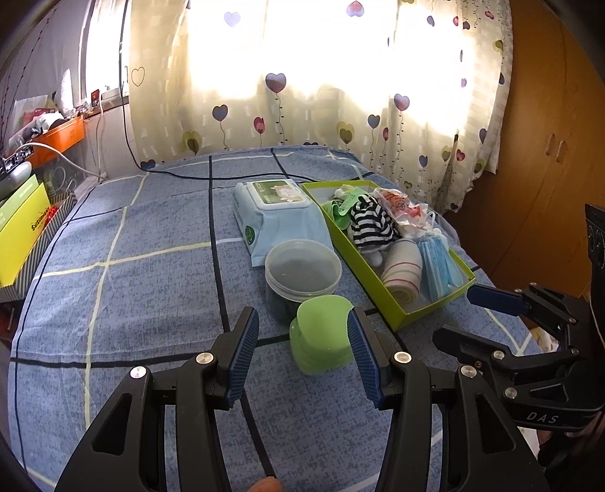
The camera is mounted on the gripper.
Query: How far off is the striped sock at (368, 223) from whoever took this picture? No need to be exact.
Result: 26cm
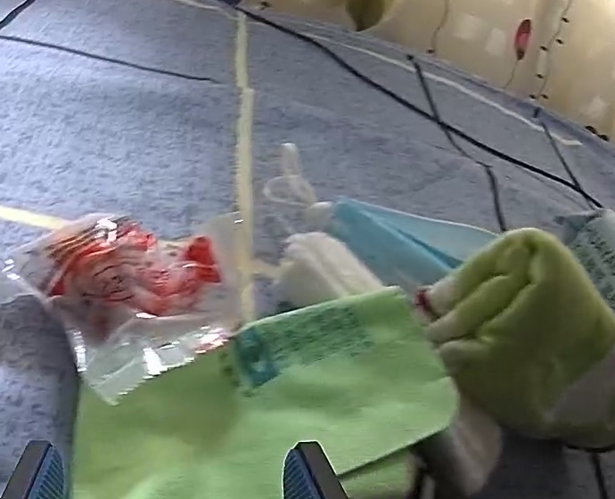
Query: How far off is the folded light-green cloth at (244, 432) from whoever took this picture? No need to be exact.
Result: 14cm
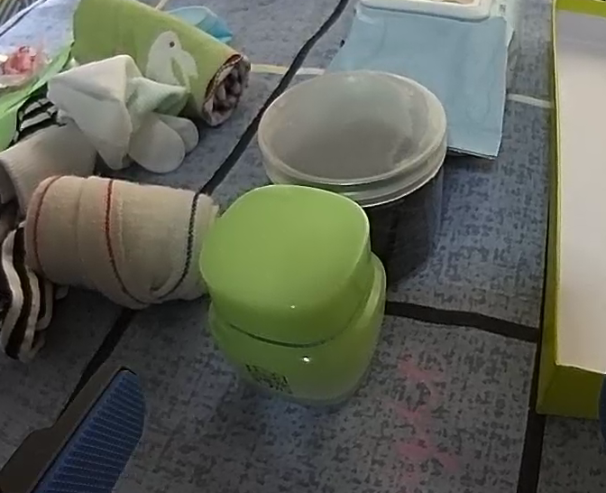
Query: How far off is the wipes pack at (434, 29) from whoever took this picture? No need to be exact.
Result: 24cm
